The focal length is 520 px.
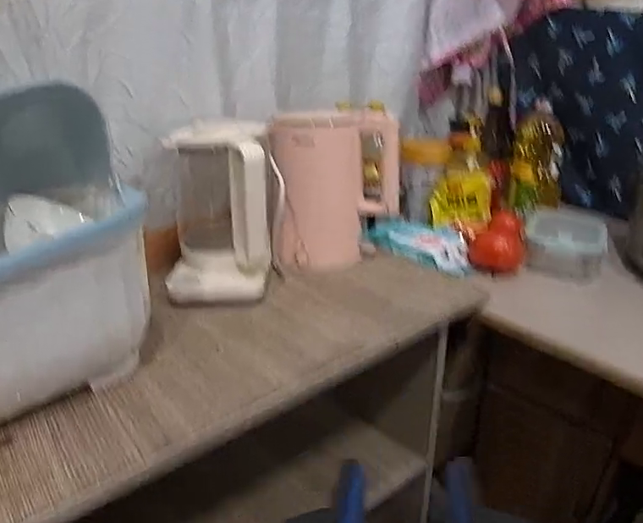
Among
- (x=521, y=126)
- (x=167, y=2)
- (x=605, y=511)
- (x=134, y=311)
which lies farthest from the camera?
(x=521, y=126)

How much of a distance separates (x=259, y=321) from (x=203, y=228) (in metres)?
0.193

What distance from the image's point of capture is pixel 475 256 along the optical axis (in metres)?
0.845

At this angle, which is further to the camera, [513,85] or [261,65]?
[513,85]

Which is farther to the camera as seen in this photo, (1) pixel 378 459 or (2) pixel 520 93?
(2) pixel 520 93

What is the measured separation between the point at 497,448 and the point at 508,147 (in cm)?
62.0

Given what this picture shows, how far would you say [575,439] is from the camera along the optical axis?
775 mm

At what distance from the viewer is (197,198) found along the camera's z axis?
794 mm

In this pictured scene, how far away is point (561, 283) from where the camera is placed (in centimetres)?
80.6

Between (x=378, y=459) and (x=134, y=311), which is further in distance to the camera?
(x=378, y=459)

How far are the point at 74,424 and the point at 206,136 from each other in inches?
15.56

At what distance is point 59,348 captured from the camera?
0.460 m

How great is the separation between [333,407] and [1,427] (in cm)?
68.4

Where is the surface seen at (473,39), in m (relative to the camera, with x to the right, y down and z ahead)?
(0.325, -0.520, 1.086)

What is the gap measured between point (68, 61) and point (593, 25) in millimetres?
1063

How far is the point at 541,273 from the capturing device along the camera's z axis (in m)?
0.839

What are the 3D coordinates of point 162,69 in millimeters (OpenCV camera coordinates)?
(-241, -287, 715)

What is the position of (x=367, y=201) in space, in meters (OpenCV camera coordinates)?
(0.069, -0.092, 0.800)

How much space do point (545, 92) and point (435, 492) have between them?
1009 mm

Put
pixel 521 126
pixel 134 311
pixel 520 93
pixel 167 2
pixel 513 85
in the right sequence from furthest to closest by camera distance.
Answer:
pixel 520 93 > pixel 513 85 > pixel 521 126 > pixel 167 2 > pixel 134 311

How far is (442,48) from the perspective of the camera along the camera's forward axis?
106.0 cm

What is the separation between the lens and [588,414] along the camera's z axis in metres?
0.746

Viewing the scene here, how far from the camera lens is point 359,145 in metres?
0.765
